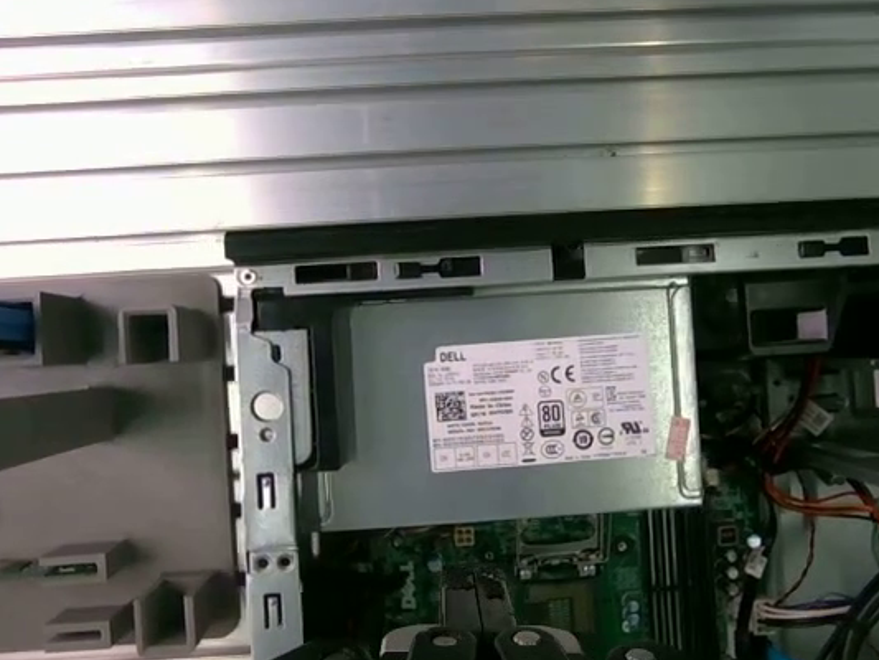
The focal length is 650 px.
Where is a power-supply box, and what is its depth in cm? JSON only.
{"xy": [512, 411], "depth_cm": 22.1}
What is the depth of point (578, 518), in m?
0.36
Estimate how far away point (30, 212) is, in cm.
37.4
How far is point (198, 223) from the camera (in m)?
0.38
